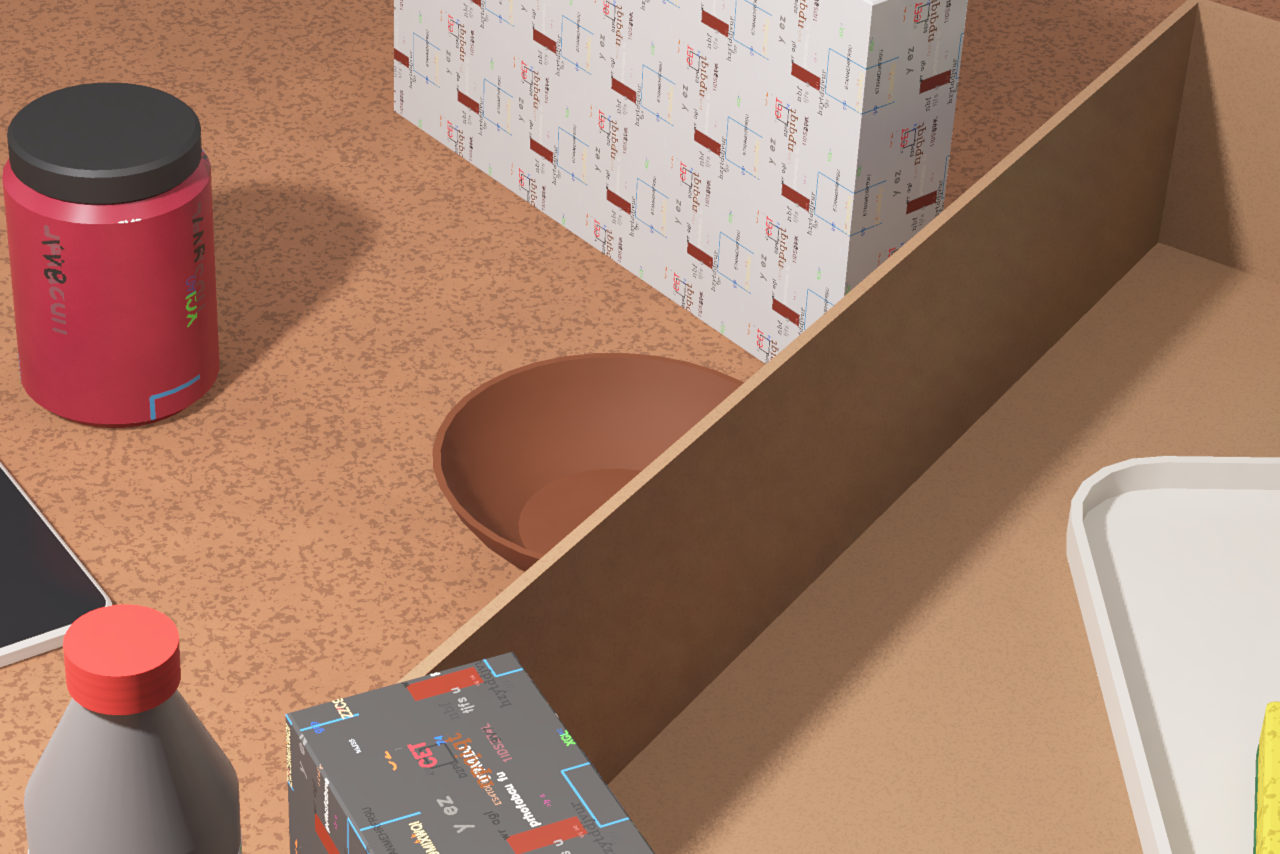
Compared with the point at (485, 0), is the jar seen at (111, 254) closer to the camera? Reply YES or NO.
YES
What depth does the camera see the point at (1052, 327) at? [cm] Reply in plain English.
From where the picture was taken, the point at (1052, 327) is about 122.8 centimetres away.
Estimate how far from the lens the point at (230, 213) is. [cm] Reply in plain English.
The depth of the point at (230, 213) is 130.1 centimetres.
Judging from the image, how far is the point at (609, 625) from the jar seen at (111, 254)? [cm] Reply in plain English.
The 3D distance between the point at (609, 625) and the jar seen at (111, 254) comes to 27.5 centimetres.
Estimate the real-world distance between the point at (485, 0) and the point at (230, 213). [cm] Reply in plain English.
From the point at (485, 0) to the point at (230, 213) it is 14.5 centimetres.
From this vantage point, how far off is the point at (609, 625)? [cm] Reply in plain English.
From the viewpoint of this photo, the point at (609, 625) is 95.7 centimetres away.
